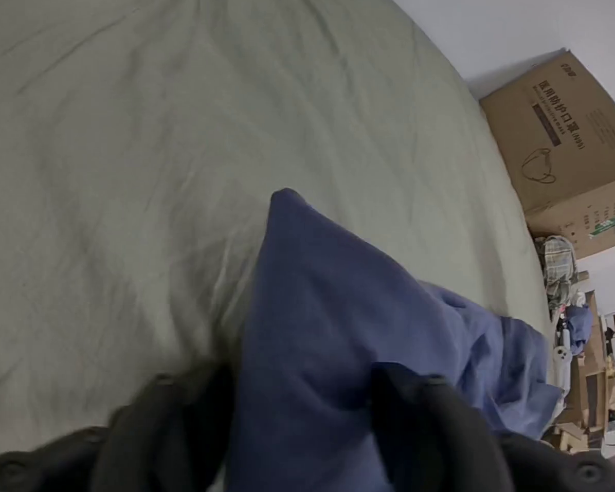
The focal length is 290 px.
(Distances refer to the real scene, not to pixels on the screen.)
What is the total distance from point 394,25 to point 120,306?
0.661 m

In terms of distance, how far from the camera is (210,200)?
0.368ft

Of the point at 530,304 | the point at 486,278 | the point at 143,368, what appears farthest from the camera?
the point at 530,304

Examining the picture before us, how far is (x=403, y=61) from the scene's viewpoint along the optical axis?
1.239 ft

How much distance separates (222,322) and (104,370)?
0.046 meters

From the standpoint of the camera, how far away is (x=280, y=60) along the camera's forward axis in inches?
6.81

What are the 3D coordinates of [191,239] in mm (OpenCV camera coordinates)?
(-43, -2, 103)

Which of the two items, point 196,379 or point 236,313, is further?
point 236,313

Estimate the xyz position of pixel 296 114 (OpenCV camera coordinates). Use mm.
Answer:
(-7, -80, 165)

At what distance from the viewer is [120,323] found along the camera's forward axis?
78 mm

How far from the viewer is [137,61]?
0.105 m

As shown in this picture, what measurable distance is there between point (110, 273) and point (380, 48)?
0.406 m

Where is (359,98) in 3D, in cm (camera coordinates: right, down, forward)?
(4.4, -12.5, 22.5)

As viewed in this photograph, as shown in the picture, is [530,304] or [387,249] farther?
[530,304]

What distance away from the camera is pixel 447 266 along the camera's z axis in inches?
9.25

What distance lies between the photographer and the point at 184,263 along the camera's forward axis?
99 millimetres

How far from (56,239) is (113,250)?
20 mm

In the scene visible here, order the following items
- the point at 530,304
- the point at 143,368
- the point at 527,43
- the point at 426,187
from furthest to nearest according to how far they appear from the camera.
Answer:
the point at 527,43
the point at 530,304
the point at 426,187
the point at 143,368

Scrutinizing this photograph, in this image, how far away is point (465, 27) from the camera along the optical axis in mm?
744

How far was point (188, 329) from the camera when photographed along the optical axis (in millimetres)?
93

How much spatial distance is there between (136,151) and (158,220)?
0.030 metres

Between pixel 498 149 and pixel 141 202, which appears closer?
pixel 141 202

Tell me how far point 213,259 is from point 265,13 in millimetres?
207
